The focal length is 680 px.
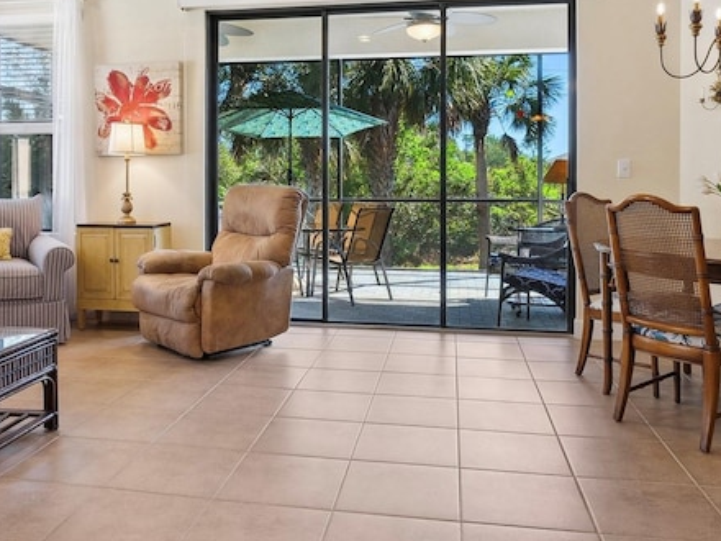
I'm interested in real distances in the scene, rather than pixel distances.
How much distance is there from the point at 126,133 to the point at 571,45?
3.20 meters

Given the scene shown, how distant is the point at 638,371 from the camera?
376cm

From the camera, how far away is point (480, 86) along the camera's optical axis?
492 centimetres

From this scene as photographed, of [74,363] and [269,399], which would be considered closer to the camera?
[269,399]

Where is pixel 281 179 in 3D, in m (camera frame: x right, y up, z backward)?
(-0.61, 0.70, -5.23)

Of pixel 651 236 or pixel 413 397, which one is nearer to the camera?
pixel 651 236

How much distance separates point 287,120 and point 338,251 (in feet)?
3.55

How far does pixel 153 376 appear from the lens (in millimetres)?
3616

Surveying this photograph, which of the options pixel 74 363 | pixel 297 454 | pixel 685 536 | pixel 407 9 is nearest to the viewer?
pixel 685 536

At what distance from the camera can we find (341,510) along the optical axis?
2.03 metres

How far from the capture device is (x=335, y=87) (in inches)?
204

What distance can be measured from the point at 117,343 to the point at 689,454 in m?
3.45

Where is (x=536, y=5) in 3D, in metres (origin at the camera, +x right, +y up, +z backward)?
(1.23, 1.85, -4.77)

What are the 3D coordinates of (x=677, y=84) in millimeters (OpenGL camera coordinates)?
(2091, 1226, -4484)

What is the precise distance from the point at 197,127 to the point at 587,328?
3.20 metres

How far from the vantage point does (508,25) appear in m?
4.82

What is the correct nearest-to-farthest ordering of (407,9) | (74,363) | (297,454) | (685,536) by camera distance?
(685,536)
(297,454)
(74,363)
(407,9)

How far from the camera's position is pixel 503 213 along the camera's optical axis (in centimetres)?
491

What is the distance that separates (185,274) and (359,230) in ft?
4.47

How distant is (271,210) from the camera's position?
443 centimetres

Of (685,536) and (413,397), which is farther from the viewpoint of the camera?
(413,397)

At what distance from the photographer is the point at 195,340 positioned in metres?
3.91

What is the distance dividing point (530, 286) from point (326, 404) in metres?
2.33
